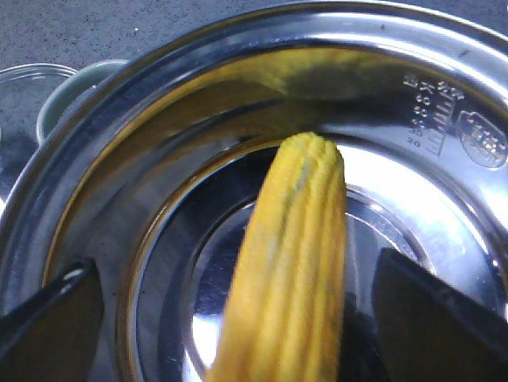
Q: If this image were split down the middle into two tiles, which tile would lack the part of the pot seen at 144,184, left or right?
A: Right.
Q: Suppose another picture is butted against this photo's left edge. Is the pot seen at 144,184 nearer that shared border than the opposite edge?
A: Yes.
